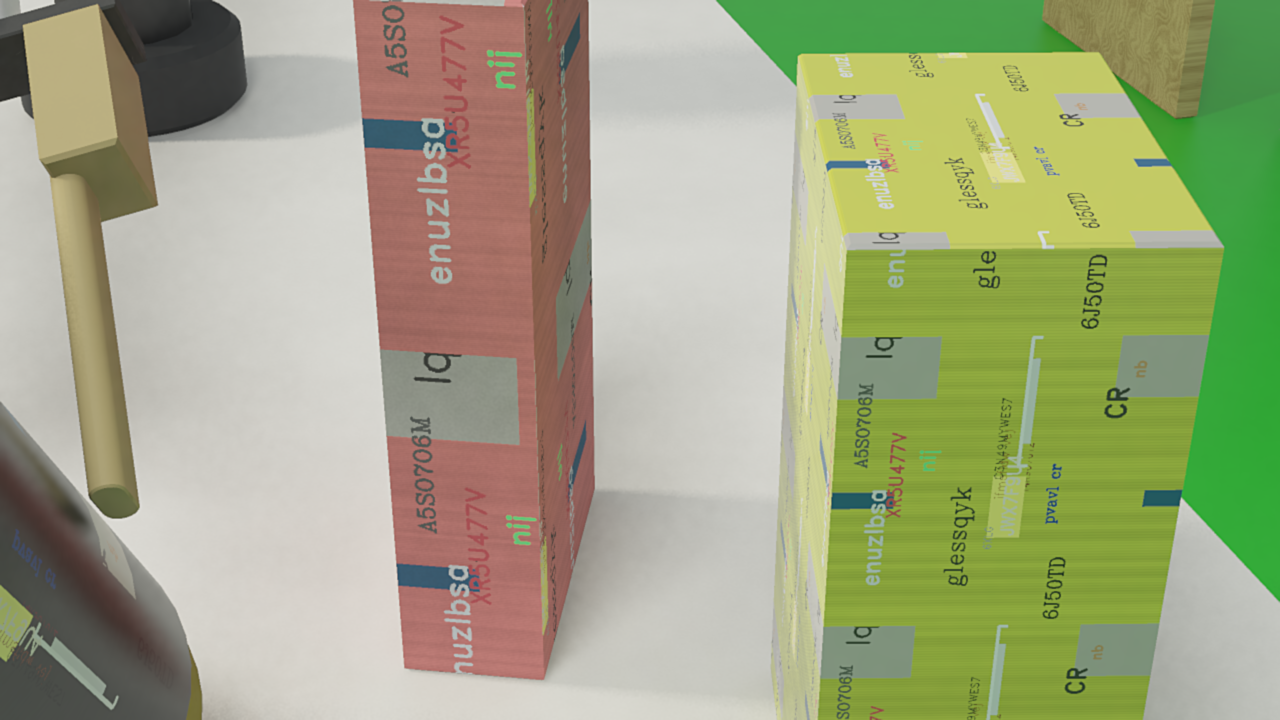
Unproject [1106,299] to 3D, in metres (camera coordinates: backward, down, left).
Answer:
(-0.337, -0.011, -0.083)

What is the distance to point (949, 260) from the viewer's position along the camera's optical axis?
0.333 metres

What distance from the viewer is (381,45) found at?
1.350ft

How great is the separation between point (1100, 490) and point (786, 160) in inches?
17.42

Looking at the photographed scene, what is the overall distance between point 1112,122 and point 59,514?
0.719ft

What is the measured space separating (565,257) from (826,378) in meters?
0.135

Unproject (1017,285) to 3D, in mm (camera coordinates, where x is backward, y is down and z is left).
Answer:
(-336, -13, -67)

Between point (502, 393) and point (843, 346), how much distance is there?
13.1 centimetres

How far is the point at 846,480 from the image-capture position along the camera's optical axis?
35.6 cm

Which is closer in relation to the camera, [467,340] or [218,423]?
[467,340]

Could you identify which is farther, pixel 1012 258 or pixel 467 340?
pixel 467 340

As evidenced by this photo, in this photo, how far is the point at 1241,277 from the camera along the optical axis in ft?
6.968

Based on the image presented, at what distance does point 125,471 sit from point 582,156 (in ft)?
0.548

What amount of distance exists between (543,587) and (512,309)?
82mm

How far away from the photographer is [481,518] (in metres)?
0.471

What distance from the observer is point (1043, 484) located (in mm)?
357

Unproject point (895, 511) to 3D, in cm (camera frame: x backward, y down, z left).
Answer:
(-35.9, 2.9, -4.8)

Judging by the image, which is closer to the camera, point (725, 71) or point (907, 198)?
point (907, 198)

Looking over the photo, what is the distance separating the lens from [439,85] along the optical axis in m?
0.414

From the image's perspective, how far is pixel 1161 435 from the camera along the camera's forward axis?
352 mm

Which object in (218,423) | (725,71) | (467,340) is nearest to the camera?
(467,340)

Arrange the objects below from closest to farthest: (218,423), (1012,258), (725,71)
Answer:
(1012,258) < (218,423) < (725,71)

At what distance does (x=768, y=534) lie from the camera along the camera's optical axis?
0.552 m
